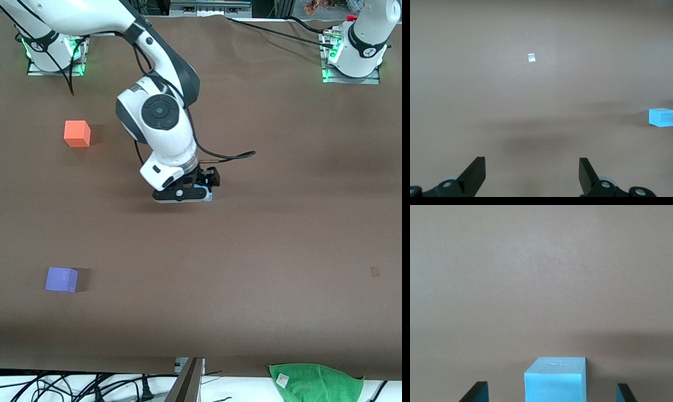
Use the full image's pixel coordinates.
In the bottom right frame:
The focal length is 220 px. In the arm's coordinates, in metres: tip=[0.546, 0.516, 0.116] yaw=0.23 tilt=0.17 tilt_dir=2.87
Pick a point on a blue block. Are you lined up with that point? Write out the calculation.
Blue block: at (555, 392)
Where the gripper would land: (573, 351)
Error right in the picture ≈ -0.009 m
Error up in the picture ≈ -0.024 m
Picture right, in the arm's axes = (cos(yaw), sin(yaw)) = (cos(0.23), sin(0.23)) = (0.974, 0.228)
Picture up, in the arm's axes = (-sin(yaw), cos(yaw)) = (-0.228, 0.974)
Move = error right × picture right + error up × picture up = -0.009 × (0.974, 0.228) + (-0.024) × (-0.228, 0.974) = (-0.003, -0.025) m
New position = tip + move = (0.546, 0.516) + (-0.003, -0.025) = (0.543, 0.491) m
Length of the move = √((-0.003)² + (-0.025)²) = 0.025 m
Lined up (within 0.02 m)? 0.025 ≥ 0.02, so no
